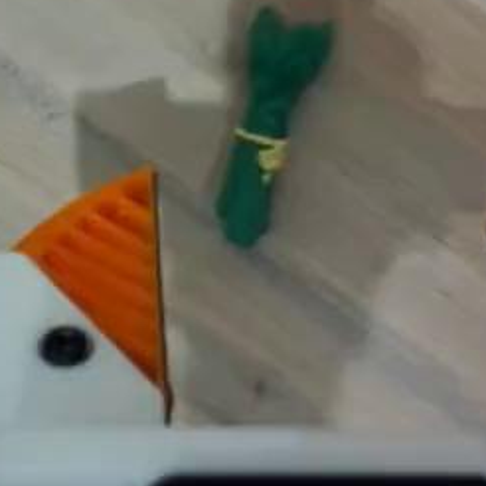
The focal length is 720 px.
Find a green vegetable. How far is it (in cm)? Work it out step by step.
Pixel: (267, 123)
Edge pixels: (240, 246), (293, 27)
Apparent span = sqrt((293 - 240)**2 + (246 - 27)**2) = 225 px
Real span ~ 9.7 cm
Depth = focal length * real span / apparent span = 720 * 9.7 / 225 = 31.0 cm
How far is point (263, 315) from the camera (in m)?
0.346
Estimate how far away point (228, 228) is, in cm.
31.9
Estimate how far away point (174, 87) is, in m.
0.322
